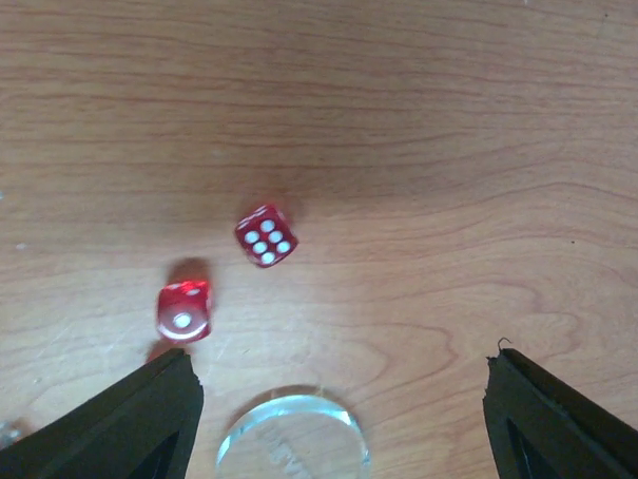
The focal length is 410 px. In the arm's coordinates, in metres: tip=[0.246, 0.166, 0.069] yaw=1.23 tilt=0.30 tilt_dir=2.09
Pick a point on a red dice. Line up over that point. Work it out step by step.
Red dice: at (266, 236)
Where the gripper would land: (312, 282)
Offset right in the picture: about -0.016 m
Offset up in the picture: about 0.022 m
Picture right, in the arm's axes = (cos(yaw), sin(yaw)) = (cos(1.23), sin(1.23)) = (0.334, 0.942)
Picture up, in the arm's axes = (-sin(yaw), cos(yaw)) = (-0.942, 0.334)
Move = offset right * picture right + offset up * picture up = -0.016 * (0.334, 0.942) + 0.022 * (-0.942, 0.334) = (-0.026, -0.008) m
Goal = tip + move = (0.246, 0.166) + (-0.026, -0.008) = (0.220, 0.158) m
Length of the move = sqrt((-0.026)^2 + (-0.008)^2) = 0.027 m
Lined up already (within 0.02 m)? 0.027 >= 0.02, so no
